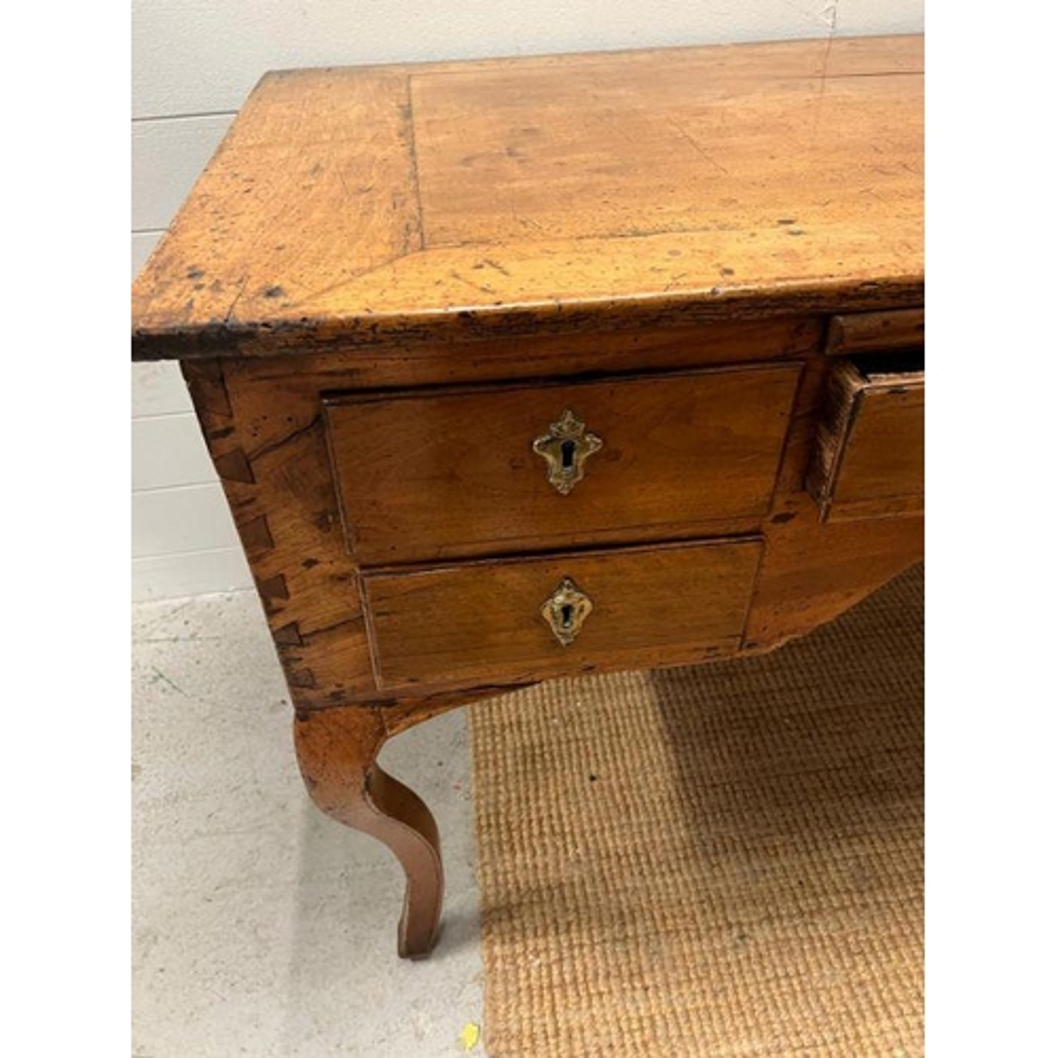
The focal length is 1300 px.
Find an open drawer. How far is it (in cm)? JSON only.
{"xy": [872, 439], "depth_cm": 110.6}
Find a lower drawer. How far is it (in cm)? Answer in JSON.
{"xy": [561, 612], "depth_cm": 122.5}
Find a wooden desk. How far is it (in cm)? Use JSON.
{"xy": [553, 373], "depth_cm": 107.8}
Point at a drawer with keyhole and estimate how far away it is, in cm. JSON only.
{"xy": [557, 462], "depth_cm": 111.2}
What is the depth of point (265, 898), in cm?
178.1
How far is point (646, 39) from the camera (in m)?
1.689
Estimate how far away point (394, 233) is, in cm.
112.7
